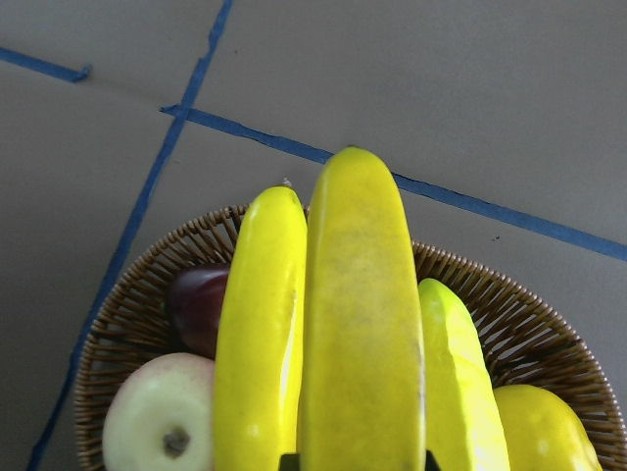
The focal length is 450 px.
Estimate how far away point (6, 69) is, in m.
0.361
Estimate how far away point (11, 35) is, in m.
0.366
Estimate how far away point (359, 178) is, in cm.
14.7
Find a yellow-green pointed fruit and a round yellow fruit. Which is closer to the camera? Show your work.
Yellow-green pointed fruit: pixel (362, 419), depth ≈ 11.3 cm
Round yellow fruit: pixel (545, 432), depth ≈ 21.6 cm
Compare the depths: 11.3 < 21.6
Closer to the camera: yellow-green pointed fruit
